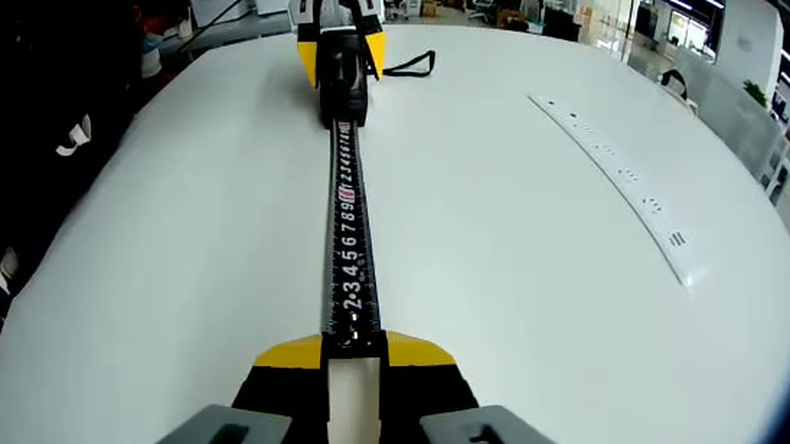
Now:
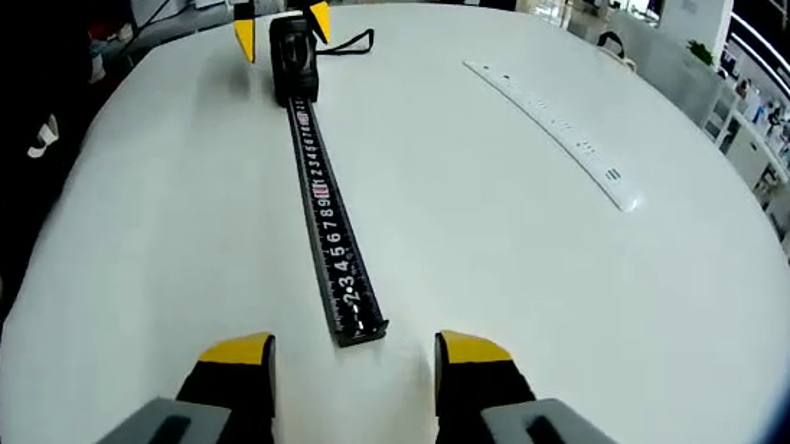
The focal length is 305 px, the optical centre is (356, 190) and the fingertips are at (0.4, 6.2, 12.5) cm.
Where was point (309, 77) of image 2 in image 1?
[357, 98]
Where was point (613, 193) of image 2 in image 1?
[674, 261]
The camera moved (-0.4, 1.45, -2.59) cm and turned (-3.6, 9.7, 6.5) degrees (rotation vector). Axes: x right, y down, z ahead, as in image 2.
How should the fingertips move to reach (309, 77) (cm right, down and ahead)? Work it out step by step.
Match in image 1: (357, 98)
Lens distortion: too large to triangulate
Estimated depth ≈ 28.4 cm
Right of the camera ≈ -4.7 cm
Down from the camera ≈ -11.2 cm
From the fingertips = (right, down, depth) - fingertips = (-4.7, -11.2, 28.4) - (0.4, 6.2, 12.5) = (-5.1, -17.4, 15.9) cm
Between the fingers? no
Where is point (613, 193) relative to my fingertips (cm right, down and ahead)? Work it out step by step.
Match in image 1: (674, 261)
Lens distortion: too large to triangulate
Estimated depth ≈ 20.9 cm
Right of the camera ≈ 23.8 cm
Down from the camera ≈ 0.3 cm
From the fingertips = (right, down, depth) - fingertips = (23.8, 0.3, 20.9) - (0.4, 6.2, 12.5) = (23.4, -5.9, 8.4) cm
Between the fingers? no
